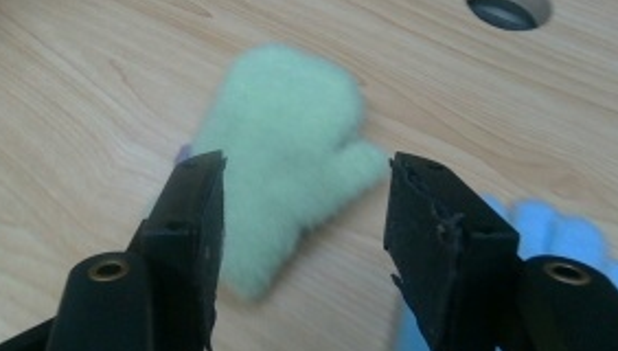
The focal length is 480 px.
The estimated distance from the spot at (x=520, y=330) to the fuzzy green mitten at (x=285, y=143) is 0.139 m.
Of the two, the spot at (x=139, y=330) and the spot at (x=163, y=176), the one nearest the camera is the spot at (x=139, y=330).
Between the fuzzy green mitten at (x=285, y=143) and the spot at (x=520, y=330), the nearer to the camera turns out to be the spot at (x=520, y=330).
